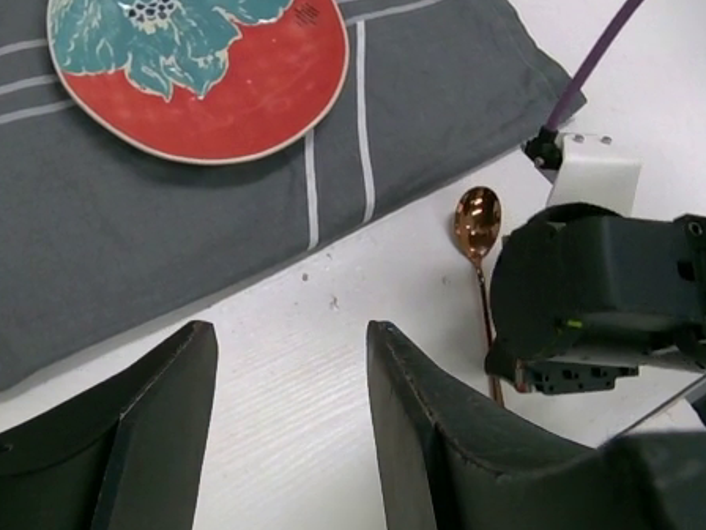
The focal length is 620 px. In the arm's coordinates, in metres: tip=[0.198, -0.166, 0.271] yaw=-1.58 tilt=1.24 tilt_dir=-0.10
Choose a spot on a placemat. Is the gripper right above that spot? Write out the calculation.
Placemat: at (21, 235)
Spot straight below the gripper: (208, 425)
Gap right in the image ≈ -0.125 m
Gap up in the image ≈ 0.116 m
Image right, in the arm's axes = (cos(yaw), sin(yaw)) = (cos(-1.58), sin(-1.58)) = (-0.009, -1.000)
Image up, in the arm's axes = (-sin(yaw), cos(yaw)) = (1.000, -0.009)
Move = gap right × image right + gap up × image up = -0.125 × (-0.009, -1.000) + 0.116 × (1.000, -0.009) = (0.117, 0.124) m
Target = tip + move = (0.198, -0.166) + (0.117, 0.124) = (0.315, -0.042) m
Length of the move = √(0.117² + 0.124²) = 0.170 m
Lined up (within 0.02 m)? 0.170 ≥ 0.02, so no
